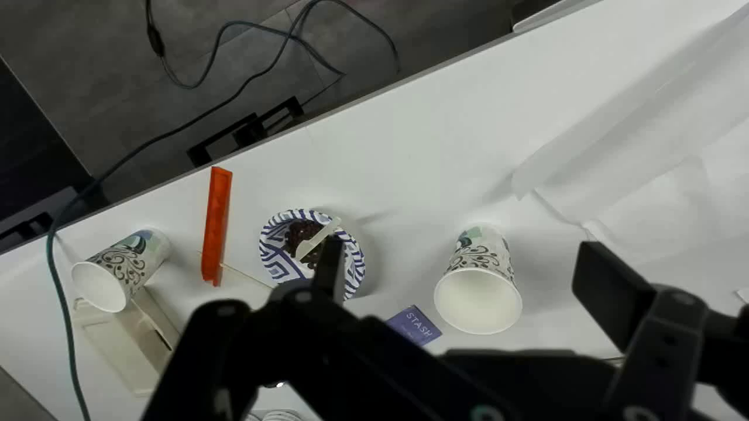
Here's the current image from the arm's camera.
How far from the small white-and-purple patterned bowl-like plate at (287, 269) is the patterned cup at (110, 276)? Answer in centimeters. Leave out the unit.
23.4
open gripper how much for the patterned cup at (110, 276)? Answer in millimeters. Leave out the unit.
76
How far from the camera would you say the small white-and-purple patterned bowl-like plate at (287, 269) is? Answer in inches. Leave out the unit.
24.1
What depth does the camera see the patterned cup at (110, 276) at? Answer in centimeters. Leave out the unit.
57.7
